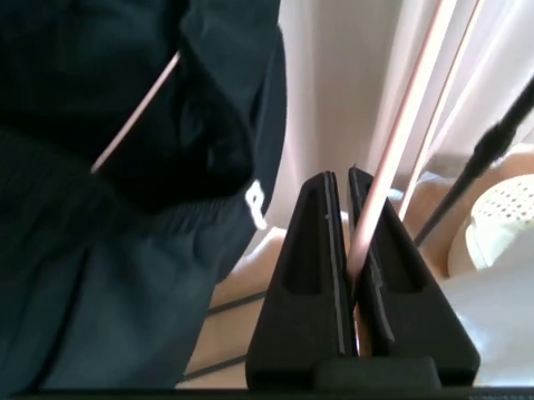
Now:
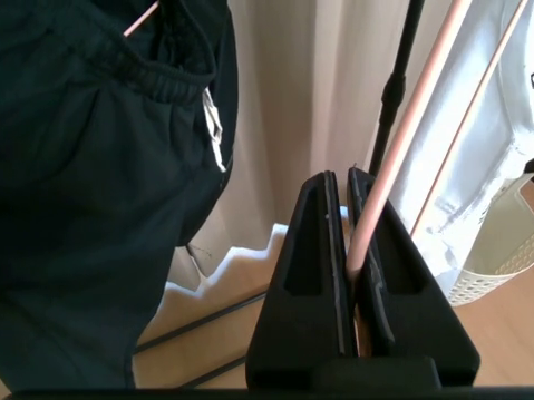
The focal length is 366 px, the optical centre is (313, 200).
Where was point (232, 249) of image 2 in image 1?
[273, 229]
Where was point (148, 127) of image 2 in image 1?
[165, 262]
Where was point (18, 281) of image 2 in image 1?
out of view
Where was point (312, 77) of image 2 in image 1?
[377, 80]
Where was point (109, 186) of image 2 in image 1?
[118, 335]
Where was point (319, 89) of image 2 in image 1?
[384, 93]
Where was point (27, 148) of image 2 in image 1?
out of view
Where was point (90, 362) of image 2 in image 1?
out of view
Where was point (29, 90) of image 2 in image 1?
out of view
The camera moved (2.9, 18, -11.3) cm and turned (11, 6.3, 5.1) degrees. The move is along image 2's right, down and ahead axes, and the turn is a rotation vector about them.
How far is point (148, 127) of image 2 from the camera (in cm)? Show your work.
Same point in image 1: (165, 262)
Lens distortion: small
Corrected for the turn = (165, 262) rotated by (-11, -6.3, -5.1) degrees = (115, 360)
Disparity in y = 360 − 127 = 233 px
Pixels from centre = 360 − 200 = 160 px
Depth = (focal length × move down − pixels from centre × move ahead) ÷ disparity = (366 × 18 − 160 × (-11.3)) ÷ 233 = (6588 − (-1808)) ÷ 233 = 8396 ÷ 233 = 36.0 cm
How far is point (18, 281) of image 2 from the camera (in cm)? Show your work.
Same point in image 1: out of view, so can't triangulate
Depth ≈ 33.2 cm
